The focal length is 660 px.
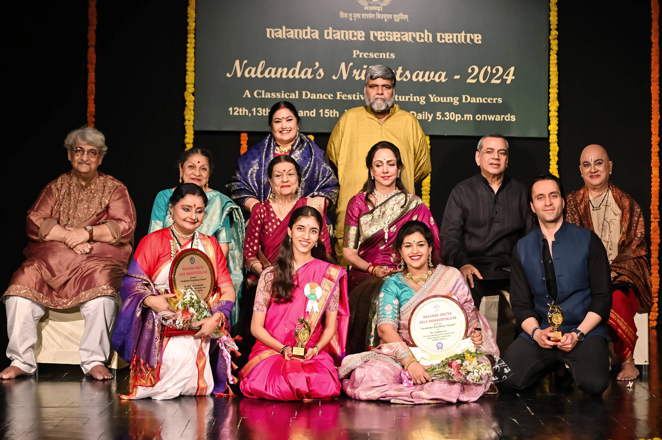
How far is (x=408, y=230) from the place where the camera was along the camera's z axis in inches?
146

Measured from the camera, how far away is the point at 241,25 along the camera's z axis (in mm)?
5672

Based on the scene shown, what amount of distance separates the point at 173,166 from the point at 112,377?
220cm

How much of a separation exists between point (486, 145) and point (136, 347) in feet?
8.73

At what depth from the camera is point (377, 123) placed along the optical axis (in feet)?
16.5

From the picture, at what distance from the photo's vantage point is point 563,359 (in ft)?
12.0

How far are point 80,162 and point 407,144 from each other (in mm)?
2374

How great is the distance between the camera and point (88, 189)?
458cm

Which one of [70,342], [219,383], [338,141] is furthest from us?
[338,141]

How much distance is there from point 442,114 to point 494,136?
1.26 m

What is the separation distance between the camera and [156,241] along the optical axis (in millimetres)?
3766

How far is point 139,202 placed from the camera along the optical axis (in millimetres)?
5652

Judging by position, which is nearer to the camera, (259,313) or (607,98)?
(259,313)

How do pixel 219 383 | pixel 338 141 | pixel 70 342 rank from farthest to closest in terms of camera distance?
pixel 338 141 > pixel 70 342 > pixel 219 383

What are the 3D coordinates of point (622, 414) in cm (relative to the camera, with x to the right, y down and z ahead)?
(140, 94, 317)

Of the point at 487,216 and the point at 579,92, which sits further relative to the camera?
the point at 579,92

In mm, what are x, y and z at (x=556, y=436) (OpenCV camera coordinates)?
(962, 923, 2807)

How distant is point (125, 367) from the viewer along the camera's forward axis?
438 cm

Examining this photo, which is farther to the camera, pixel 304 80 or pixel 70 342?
pixel 304 80

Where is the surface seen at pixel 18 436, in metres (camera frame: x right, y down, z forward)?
(-1.31, 0.91, 2.78)

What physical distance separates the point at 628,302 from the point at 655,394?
0.81m

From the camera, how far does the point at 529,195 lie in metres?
3.98

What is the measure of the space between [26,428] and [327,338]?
1532 mm
